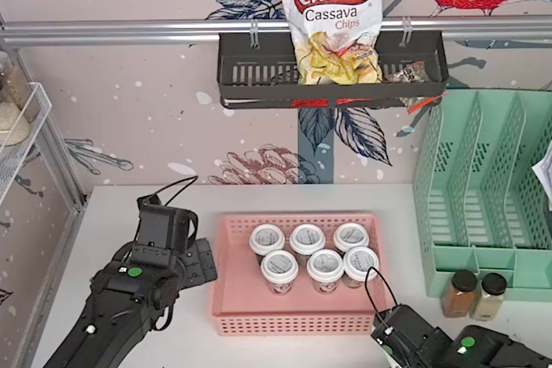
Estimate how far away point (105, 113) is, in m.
1.115
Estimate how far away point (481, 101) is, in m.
1.061
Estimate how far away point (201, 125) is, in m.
1.143
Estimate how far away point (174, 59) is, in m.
1.027
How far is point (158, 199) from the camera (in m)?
0.765
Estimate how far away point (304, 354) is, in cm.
97.3
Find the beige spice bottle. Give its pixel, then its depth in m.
(487, 303), 0.964 m
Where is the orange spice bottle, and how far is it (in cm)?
(460, 300), 95.9 cm
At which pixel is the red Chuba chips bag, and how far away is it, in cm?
(337, 37), 85.9 cm
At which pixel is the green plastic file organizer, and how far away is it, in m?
(482, 207), 1.198 m
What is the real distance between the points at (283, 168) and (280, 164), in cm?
1.1
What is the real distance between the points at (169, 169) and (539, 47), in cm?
84.6
